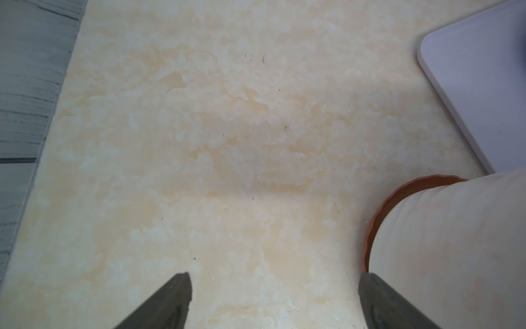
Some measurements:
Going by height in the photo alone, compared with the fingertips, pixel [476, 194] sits higher.
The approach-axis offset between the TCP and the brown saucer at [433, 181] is 13.4 cm.
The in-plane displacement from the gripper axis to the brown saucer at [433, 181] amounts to 20.3 cm right and 2.2 cm down.
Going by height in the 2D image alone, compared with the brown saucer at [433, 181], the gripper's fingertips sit lower.
